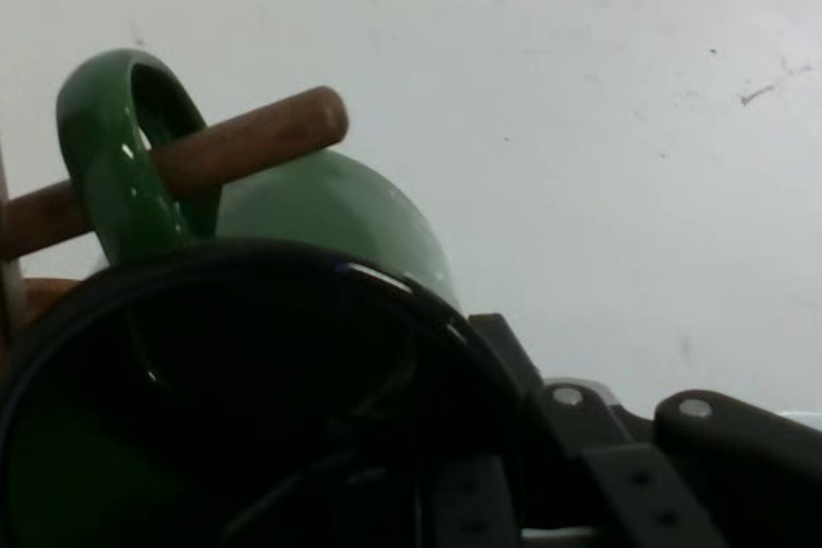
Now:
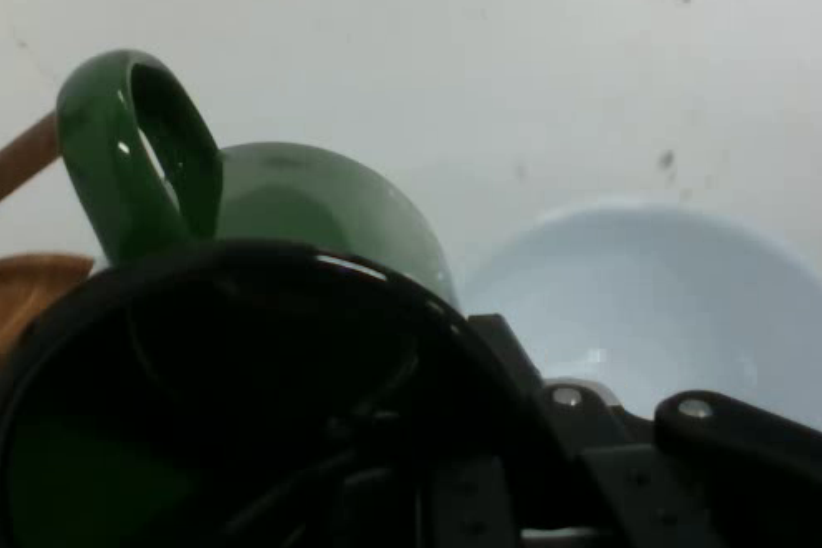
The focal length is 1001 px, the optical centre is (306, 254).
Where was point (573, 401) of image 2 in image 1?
on the gripper
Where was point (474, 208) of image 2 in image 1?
[625, 375]
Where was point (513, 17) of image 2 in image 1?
[696, 168]
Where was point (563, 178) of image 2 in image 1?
[734, 369]
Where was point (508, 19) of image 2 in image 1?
[690, 169]
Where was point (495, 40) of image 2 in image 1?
[672, 188]
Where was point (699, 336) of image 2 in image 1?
out of view
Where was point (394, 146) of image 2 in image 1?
[540, 275]
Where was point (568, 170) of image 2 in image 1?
[741, 361]
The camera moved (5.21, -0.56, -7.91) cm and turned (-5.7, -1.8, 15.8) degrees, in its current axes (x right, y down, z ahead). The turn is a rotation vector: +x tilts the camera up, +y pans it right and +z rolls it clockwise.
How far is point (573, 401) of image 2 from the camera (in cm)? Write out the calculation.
Same point in image 1: it moves with the camera, so can't triangulate
Estimated depth ≈ 15.0 cm
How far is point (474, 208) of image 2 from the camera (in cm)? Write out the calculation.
Same point in image 1: (625, 375)
Lens distortion: small
With the camera's turn undone = (625, 375) rotated by (5.7, 1.8, -15.8) degrees = (666, 181)
Disparity in x = 666 - 474 = 192 px
Pixels from centre = 666 - 306 = 360 px
Depth = (focal length · move right - pixels from centre · move ahead) / disparity = (1001 · 5.21 - 360 · (-7.91)) / 192 = (5215.21 - (-2847.6)) / 192 = 8062.81 / 192 = 42.0 cm
